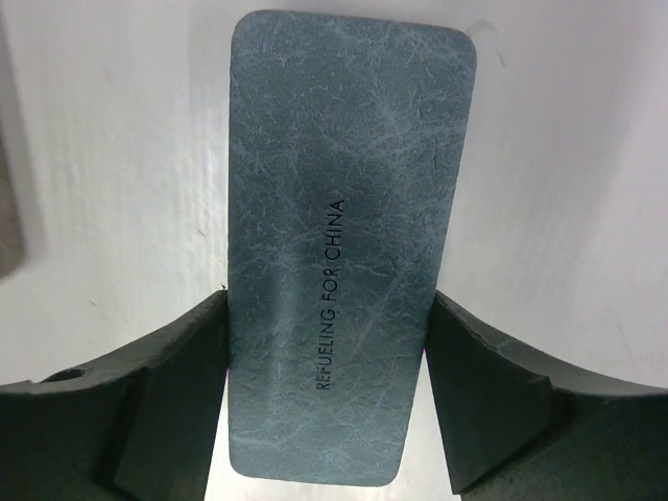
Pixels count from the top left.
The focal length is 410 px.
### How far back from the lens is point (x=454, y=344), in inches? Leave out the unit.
4

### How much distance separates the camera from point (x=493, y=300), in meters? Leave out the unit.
0.16

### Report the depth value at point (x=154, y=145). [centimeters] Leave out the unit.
15

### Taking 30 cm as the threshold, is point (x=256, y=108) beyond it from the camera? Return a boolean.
false

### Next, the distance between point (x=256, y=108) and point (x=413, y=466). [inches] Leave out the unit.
7

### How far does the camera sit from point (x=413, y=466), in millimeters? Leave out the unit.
196

